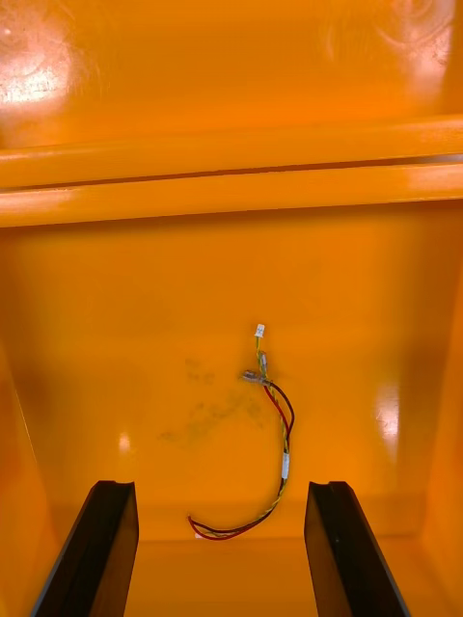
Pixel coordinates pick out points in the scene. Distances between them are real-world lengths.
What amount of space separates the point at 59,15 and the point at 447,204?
0.234 meters

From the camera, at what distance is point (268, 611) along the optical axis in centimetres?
26.5

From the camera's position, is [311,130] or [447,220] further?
[447,220]

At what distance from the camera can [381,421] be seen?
273 mm

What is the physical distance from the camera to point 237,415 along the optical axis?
271mm

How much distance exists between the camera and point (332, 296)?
24.1 cm

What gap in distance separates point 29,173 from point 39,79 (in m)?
0.081

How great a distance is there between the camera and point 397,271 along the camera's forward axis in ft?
0.772

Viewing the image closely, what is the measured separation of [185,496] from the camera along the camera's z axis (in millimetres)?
298

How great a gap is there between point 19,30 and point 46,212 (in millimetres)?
111

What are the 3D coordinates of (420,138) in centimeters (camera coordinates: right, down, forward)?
(7.8, -6.8, 15.0)

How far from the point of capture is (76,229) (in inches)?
9.01

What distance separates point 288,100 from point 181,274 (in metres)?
0.114

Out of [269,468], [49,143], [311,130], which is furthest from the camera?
[269,468]

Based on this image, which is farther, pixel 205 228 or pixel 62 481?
pixel 62 481

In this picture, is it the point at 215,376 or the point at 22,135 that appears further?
the point at 215,376

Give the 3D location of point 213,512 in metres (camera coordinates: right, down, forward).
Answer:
(-0.008, 0.163, 0.303)

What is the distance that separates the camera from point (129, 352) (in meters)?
0.256

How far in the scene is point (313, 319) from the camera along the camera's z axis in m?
0.247

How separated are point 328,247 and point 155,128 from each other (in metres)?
0.121

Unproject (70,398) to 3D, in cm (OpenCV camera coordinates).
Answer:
(-10.8, 6.4, 26.9)

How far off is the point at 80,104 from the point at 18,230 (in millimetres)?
83

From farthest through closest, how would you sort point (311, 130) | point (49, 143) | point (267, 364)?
point (267, 364), point (49, 143), point (311, 130)
